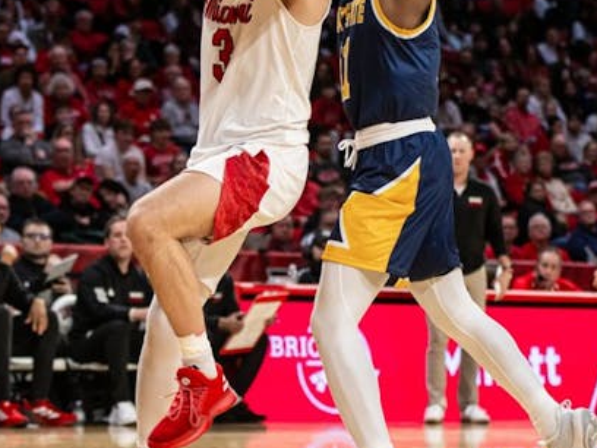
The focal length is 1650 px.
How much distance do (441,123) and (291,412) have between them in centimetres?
705

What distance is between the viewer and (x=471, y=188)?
12676 mm

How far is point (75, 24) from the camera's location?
1881cm

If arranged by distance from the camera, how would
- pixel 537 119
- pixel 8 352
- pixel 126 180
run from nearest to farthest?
pixel 8 352 → pixel 126 180 → pixel 537 119

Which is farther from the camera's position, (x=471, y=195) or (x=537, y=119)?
(x=537, y=119)

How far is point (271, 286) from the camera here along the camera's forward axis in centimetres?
1291

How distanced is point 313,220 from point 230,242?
8.99 meters

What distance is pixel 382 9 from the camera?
541 centimetres

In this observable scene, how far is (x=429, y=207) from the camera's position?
17.8 feet

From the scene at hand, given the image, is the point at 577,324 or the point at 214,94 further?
the point at 577,324

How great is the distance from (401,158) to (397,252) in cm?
31

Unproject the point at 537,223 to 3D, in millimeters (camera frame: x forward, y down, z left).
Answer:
(15610, -8, -2266)

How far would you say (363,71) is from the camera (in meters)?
5.43

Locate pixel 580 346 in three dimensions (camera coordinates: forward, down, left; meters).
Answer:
(13.94, 1.03, -2.38)

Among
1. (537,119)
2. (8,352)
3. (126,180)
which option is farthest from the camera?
(537,119)

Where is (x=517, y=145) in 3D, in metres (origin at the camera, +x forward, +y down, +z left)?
(18.72, -0.89, -2.49)

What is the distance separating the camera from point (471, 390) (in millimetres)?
12807

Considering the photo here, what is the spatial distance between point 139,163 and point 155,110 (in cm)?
266

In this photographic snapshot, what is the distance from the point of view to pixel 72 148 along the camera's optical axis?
50.0ft

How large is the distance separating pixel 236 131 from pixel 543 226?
10.6 meters

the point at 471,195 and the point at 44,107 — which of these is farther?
the point at 44,107

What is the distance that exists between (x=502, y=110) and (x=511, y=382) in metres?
15.3

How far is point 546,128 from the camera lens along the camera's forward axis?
20.5 metres
